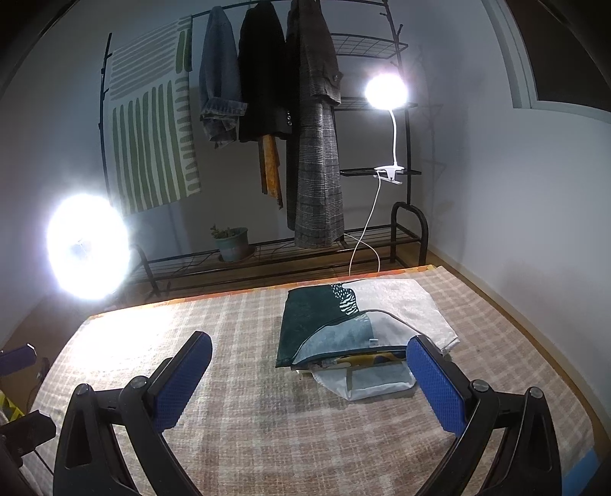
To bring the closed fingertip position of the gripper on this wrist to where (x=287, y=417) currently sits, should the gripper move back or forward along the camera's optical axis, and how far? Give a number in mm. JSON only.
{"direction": "forward", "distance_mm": 146}

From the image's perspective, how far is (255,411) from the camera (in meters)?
0.285

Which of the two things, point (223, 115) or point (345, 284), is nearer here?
point (345, 284)

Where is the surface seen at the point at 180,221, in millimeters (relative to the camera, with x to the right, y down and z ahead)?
(-858, -289, 1438)

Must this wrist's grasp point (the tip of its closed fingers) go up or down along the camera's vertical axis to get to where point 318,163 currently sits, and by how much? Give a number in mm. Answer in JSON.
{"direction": "up", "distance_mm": 344}

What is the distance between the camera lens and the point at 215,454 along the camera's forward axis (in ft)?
0.714

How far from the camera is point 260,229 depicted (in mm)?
1526

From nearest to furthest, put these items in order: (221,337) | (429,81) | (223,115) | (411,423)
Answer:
1. (411,423)
2. (221,337)
3. (223,115)
4. (429,81)

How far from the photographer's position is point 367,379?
0.999 feet

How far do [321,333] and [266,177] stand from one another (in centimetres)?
71.5

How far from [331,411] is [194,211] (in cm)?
148.7

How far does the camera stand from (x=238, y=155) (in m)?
1.311

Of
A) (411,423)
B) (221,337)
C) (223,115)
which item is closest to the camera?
(411,423)

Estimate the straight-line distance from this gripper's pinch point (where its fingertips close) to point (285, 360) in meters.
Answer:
0.206

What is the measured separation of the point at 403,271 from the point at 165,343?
24.59 inches

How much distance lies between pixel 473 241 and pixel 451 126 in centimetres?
66.2

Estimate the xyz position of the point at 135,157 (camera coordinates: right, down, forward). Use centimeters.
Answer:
(-73.9, -46.1, 74.8)

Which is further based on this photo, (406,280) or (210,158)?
(210,158)

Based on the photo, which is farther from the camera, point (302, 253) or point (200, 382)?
point (302, 253)

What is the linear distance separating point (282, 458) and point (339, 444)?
75mm

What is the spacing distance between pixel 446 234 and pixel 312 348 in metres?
1.302

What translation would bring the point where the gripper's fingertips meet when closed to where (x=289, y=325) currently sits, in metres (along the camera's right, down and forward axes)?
(-0.028, 0.060, 0.235)

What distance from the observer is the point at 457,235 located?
1.152 metres

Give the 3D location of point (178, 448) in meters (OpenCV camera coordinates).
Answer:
(-0.178, 0.256, 0.216)

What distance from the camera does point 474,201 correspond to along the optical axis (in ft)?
3.152

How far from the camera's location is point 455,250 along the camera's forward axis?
1194 millimetres

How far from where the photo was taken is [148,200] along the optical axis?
2.752ft
